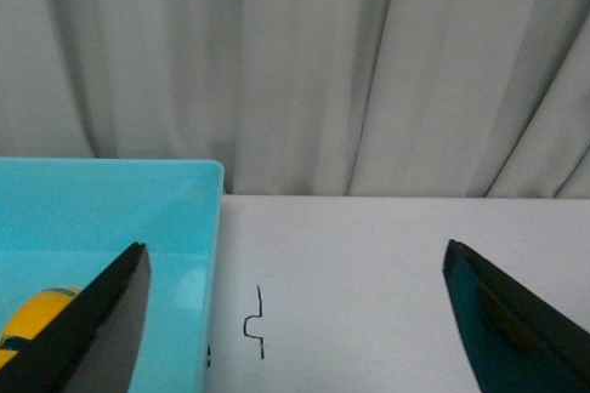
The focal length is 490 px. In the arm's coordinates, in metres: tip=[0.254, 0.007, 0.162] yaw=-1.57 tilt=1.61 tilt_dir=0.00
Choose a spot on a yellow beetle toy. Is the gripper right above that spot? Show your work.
Yellow beetle toy: at (28, 323)
Spot straight below the gripper: below the image
Offset right in the image ≈ -0.157 m
Offset up in the image ≈ 0.162 m
Image right, in the arm's axes = (cos(yaw), sin(yaw)) = (cos(-1.57), sin(-1.57)) = (0.001, -1.000)
Image up, in the arm's axes = (-sin(yaw), cos(yaw)) = (1.000, 0.001)
Move = offset right · image right + offset up · image up = -0.157 · (0.001, -1.000) + 0.162 · (1.000, 0.001) = (0.162, 0.157) m
Target = tip + move = (0.254, 0.007) + (0.162, 0.157) = (0.416, 0.164) m
Length of the move = √(0.162² + 0.157²) = 0.226 m
Lined up (within 0.02 m)? 0.226 ≥ 0.02, so no
